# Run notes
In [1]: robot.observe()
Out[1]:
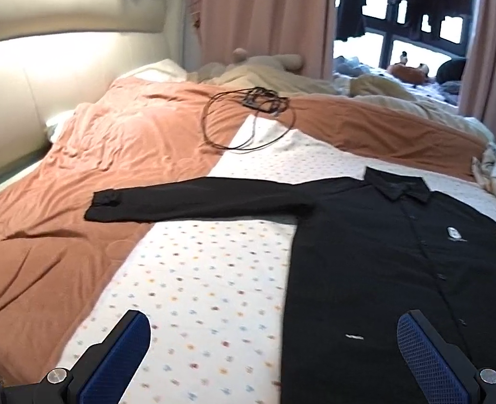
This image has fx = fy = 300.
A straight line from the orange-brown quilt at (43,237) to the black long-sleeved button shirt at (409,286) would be 60.0 centimetres long.
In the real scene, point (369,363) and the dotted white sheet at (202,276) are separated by 23.8 centimetres, point to point.
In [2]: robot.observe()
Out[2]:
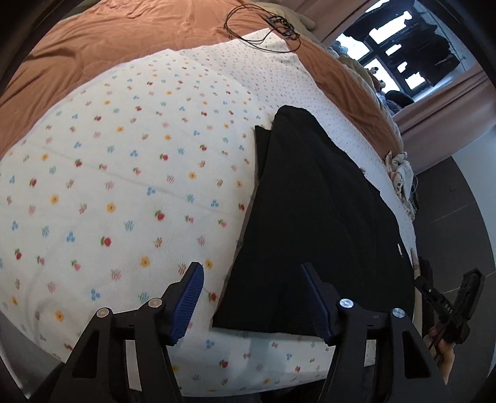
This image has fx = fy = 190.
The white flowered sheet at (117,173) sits 12.0 centimetres from the camera.
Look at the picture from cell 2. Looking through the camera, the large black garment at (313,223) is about 20.7 centimetres away.
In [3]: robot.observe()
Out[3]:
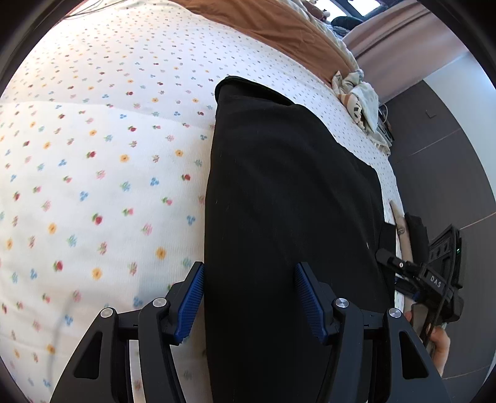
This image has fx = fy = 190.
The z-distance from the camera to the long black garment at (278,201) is 12.8 centimetres.
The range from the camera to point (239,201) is 11.7 centimetres.
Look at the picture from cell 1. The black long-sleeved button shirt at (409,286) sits 37.0 centimetres from the camera.
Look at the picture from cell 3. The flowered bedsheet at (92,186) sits 10.6 centimetres from the camera.
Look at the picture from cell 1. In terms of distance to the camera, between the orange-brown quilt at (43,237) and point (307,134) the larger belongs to point (307,134).
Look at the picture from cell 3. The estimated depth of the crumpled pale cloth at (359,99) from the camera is 48.8 centimetres.
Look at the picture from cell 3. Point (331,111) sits 43.1 centimetres from the camera.
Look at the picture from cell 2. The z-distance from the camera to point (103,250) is 9.6 centimetres.
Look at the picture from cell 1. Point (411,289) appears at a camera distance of 36.3 centimetres.
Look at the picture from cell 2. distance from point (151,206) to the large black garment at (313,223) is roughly 16.6 centimetres
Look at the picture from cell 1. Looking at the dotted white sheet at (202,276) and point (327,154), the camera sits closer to the dotted white sheet at (202,276).
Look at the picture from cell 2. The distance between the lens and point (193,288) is 9.9 centimetres.
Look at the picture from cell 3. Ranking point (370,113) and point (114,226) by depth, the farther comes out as point (370,113).
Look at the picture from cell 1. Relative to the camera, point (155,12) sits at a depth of 136.8 centimetres.
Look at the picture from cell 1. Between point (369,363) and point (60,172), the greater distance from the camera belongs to point (60,172).
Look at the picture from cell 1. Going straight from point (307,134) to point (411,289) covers 66.7 centimetres.
